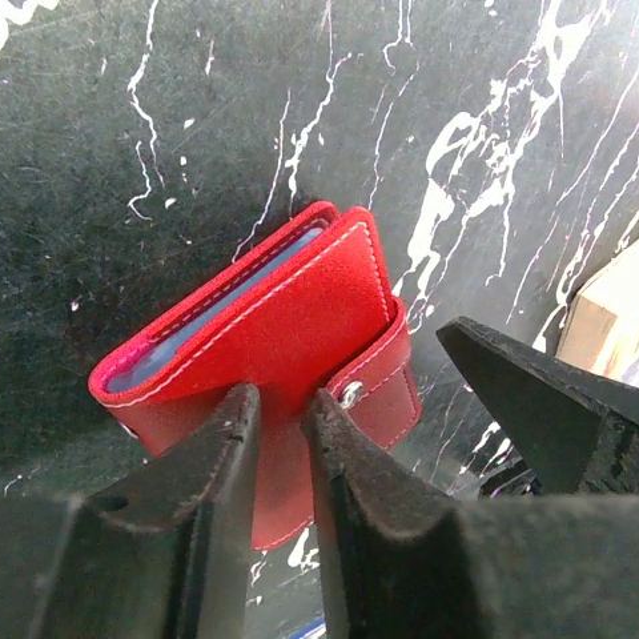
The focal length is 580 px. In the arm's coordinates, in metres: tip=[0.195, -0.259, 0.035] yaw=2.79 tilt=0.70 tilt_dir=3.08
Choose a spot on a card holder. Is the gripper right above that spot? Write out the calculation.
Card holder: pixel (289, 326)
Where the gripper would land: (275, 388)
Error right in the picture ~ 0.006 m
Error up in the picture ~ 0.017 m
Picture right, in the arm's axes = (cos(yaw), sin(yaw)) = (cos(2.79), sin(2.79)) = (-0.939, 0.344)
Picture up, in the arm's axes = (-sin(yaw), cos(yaw)) = (-0.344, -0.939)
Move = error right * picture right + error up * picture up = 0.006 * (-0.939, 0.344) + 0.017 * (-0.344, -0.939) = (-0.011, -0.014) m
Target = tip + move = (0.195, -0.259) + (-0.011, -0.014) = (0.184, -0.273) m
Length of the move = sqrt((-0.011)**2 + (-0.014)**2) = 0.018 m
Lined up (within 0.02 m)? 0.018 < 0.02, so yes
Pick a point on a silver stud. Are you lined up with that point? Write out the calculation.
Silver stud: pixel (356, 392)
Where the gripper would land: (275, 388)
Error right in the picture ~ 0.025 m
Error up in the picture ~ -0.014 m
Picture right, in the arm's axes = (cos(yaw), sin(yaw)) = (cos(2.79), sin(2.79)) = (-0.939, 0.344)
Picture up, in the arm's axes = (-sin(yaw), cos(yaw)) = (-0.344, -0.939)
Move = error right * picture right + error up * picture up = 0.025 * (-0.939, 0.344) + (-0.014) * (-0.344, -0.939) = (-0.019, 0.022) m
Target = tip + move = (0.195, -0.259) + (-0.019, 0.022) = (0.176, -0.237) m
Length of the move = sqrt((-0.019)**2 + 0.022**2) = 0.029 m
Lined up (within 0.02 m)? 0.029 >= 0.02, so no
